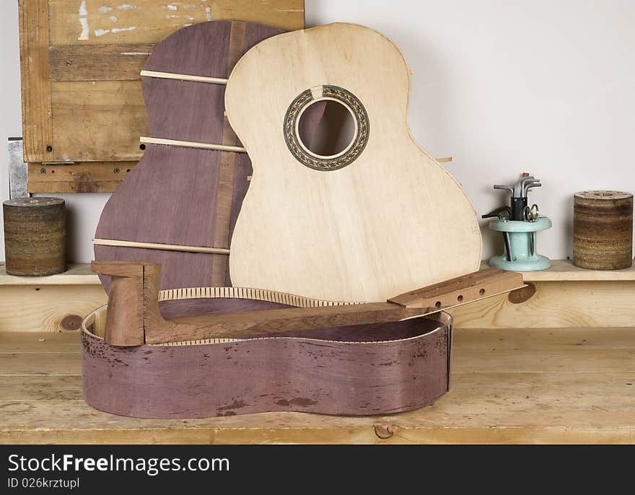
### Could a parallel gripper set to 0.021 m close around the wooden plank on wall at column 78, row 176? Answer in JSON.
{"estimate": false}

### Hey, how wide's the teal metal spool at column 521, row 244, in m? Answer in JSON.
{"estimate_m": 0.10}

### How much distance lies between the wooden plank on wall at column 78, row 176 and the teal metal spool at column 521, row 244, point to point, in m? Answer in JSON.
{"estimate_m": 0.69}

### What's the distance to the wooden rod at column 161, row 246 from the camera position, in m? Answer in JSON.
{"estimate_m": 1.92}

